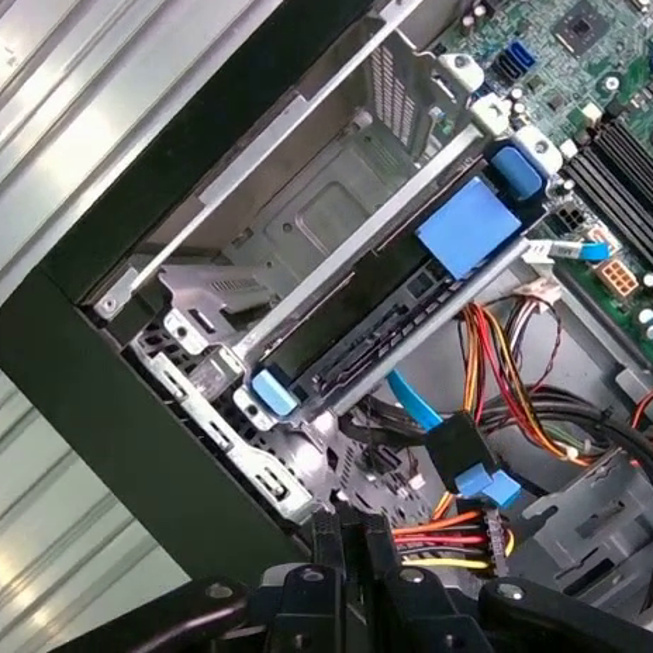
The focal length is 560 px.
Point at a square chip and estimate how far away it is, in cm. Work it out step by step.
Position in the image: (584, 26)
Opposite edges: (564, 44), (597, 11)
Span in pixels = sqrt((597 - 564)**2 + (44 - 11)**2) = 47 px
Physical span ~ 2.3 cm
Depth = focal length * physical span / span in pixels = 560 * 2.3 / 47 = 27.4 cm
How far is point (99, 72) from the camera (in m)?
0.345
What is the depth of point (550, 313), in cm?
31.9
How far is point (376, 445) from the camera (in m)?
0.276
